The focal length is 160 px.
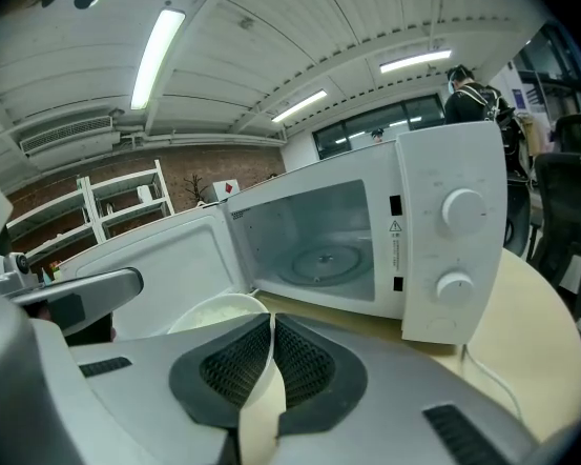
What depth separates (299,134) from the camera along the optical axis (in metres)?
4.566

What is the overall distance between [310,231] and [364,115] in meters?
4.831

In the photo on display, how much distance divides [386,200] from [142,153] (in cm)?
360.3

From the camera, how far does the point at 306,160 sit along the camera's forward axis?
4784 mm

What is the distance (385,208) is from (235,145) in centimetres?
438.2

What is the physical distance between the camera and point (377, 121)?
3546 millimetres

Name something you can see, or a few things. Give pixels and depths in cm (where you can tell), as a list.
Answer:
- bowl (219, 312)
- microwave (384, 238): 18.9 cm

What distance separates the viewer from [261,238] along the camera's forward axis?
17.63 inches

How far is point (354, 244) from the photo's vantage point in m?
0.444

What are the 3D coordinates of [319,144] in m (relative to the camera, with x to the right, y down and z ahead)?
(0.931, -2.694, 4.579)

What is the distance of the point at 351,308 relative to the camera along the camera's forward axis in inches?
9.69

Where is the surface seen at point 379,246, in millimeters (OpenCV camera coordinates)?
(116, 18, 195)

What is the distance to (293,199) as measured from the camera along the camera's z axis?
21.82 inches

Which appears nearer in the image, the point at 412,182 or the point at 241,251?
the point at 412,182

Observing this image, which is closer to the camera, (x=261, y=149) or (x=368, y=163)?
(x=368, y=163)

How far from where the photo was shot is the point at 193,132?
9.292ft

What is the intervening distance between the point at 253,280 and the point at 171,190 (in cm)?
309.8

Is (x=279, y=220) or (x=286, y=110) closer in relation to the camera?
(x=279, y=220)
